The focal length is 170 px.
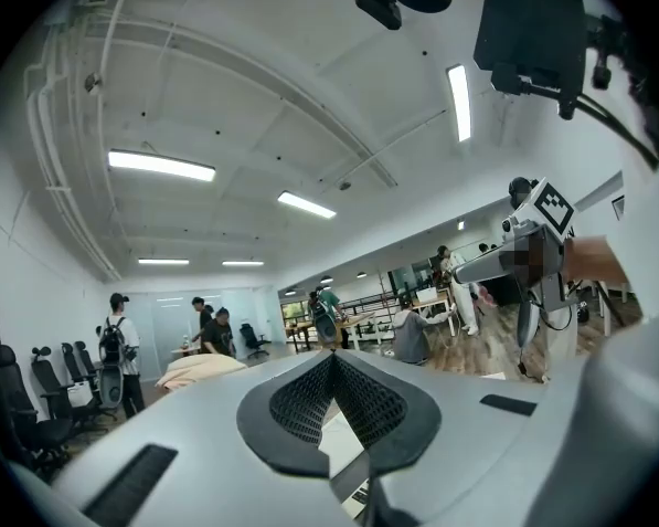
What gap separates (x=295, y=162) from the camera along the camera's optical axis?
8.832 ft

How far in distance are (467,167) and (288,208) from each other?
4103mm

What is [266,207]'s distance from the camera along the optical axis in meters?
3.74

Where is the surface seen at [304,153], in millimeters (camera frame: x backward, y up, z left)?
(-2511, 1855, 431)

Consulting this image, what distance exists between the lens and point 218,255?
16.195ft

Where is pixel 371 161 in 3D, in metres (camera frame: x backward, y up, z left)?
(-2.701, 1.834, -0.744)

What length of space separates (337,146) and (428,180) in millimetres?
2050

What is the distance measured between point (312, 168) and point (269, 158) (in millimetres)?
818

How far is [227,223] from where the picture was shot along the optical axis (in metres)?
3.93

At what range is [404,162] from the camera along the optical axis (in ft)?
9.76

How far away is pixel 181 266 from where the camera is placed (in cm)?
402.0

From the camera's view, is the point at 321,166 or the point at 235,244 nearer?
the point at 321,166

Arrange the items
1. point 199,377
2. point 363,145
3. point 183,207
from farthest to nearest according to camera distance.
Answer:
point 183,207, point 363,145, point 199,377

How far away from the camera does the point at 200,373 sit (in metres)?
1.16

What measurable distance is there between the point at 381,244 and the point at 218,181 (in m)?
3.57

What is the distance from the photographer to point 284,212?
13.582 ft

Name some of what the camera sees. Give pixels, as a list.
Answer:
- remote control (361, 495)

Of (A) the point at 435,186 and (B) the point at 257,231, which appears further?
(B) the point at 257,231
